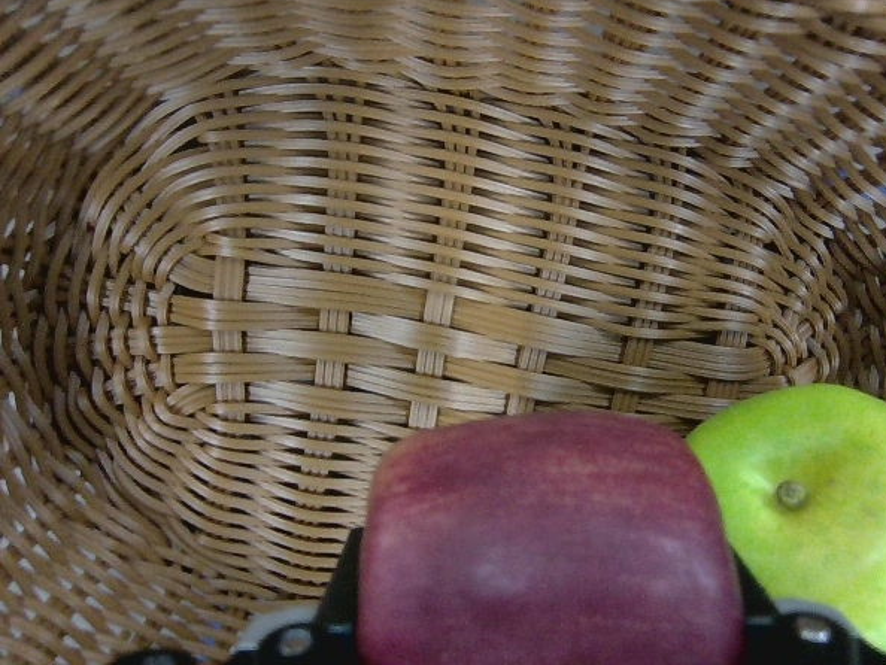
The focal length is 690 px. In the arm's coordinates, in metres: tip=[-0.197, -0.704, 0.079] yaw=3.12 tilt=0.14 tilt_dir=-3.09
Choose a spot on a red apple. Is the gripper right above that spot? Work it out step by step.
Red apple: pixel (548, 539)
Spot straight below the gripper: (531, 556)
Gap right in the picture: about -0.002 m
Gap up in the picture: about 0.016 m
Picture right, in the arm's axes = (cos(yaw), sin(yaw)) = (cos(3.12), sin(3.12)) = (-1.000, 0.022)
Picture up, in the arm's axes = (-sin(yaw), cos(yaw)) = (-0.022, -1.000)
Move = gap right * picture right + gap up * picture up = -0.002 * (-1.000, 0.022) + 0.016 * (-0.022, -1.000) = (0.002, -0.016) m
Target = tip + move = (-0.197, -0.704) + (0.002, -0.016) = (-0.195, -0.720) m
Distance to move = sqrt(0.002^2 + (-0.016)^2) = 0.016 m
Lined up (within 0.02 m)? 0.016 < 0.02, so yes
